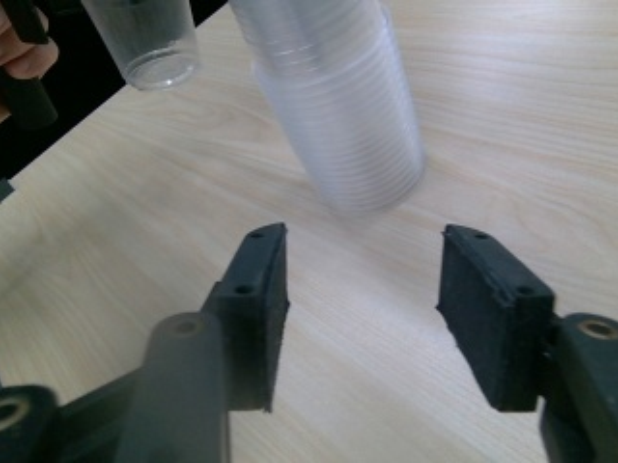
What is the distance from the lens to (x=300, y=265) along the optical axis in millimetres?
241

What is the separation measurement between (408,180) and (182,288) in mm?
153

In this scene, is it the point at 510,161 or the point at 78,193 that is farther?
the point at 78,193

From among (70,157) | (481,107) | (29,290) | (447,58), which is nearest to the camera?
(481,107)

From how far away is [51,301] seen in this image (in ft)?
1.027

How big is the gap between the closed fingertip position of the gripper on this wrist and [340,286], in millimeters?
112

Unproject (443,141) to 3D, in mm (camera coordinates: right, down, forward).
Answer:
(83, -56, 257)

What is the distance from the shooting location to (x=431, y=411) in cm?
16.7

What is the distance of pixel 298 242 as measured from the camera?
253mm

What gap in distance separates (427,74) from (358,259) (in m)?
0.164

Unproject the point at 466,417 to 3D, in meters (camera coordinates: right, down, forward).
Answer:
(0.062, 0.073, 0.161)

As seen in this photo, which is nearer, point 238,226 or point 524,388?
point 524,388

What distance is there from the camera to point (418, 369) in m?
0.179

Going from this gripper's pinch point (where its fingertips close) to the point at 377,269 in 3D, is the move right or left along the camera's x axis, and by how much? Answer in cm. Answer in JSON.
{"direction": "right", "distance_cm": 2.2}

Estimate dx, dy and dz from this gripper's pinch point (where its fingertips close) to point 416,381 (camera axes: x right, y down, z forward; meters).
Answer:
(0.032, 0.057, 0.065)

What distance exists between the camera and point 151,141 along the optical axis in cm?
40.8

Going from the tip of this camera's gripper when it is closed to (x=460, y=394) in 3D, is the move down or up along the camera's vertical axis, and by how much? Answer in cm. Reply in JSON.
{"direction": "down", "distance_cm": 6.0}

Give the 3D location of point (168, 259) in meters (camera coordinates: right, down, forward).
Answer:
(-0.095, 0.019, 0.290)

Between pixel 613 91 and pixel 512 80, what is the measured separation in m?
0.058

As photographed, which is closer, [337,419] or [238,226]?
[337,419]

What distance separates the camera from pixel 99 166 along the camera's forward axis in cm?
41.7

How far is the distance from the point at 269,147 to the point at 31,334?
21.3cm

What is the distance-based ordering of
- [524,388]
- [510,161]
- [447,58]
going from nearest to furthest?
[524,388] → [510,161] → [447,58]

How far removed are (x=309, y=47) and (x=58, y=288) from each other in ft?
0.870

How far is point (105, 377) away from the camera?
0.247 meters

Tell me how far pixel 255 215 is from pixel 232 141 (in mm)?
97

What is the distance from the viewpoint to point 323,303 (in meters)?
0.219
